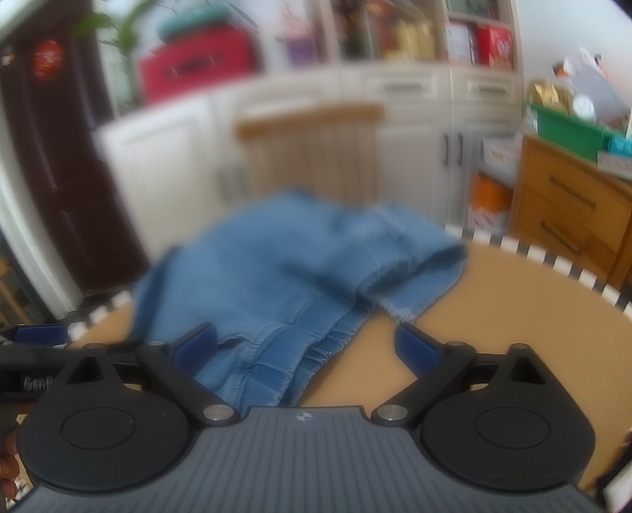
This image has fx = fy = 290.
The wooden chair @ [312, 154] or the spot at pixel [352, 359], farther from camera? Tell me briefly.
The wooden chair @ [312, 154] is the more distant one.
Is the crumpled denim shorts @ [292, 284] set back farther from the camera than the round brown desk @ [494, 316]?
yes
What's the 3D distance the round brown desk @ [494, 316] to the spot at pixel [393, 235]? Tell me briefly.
It comes to 166 millimeters.
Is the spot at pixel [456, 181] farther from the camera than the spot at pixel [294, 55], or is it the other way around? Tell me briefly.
The spot at pixel [456, 181], I'd say.
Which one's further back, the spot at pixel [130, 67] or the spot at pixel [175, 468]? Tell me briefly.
The spot at pixel [130, 67] is the farther one.
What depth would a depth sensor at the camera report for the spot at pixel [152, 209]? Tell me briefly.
I'd say 942 millimeters.
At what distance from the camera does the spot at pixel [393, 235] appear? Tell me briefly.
372 millimeters from the camera.
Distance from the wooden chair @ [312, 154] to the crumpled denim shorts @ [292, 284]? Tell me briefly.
It's about 660 millimeters.
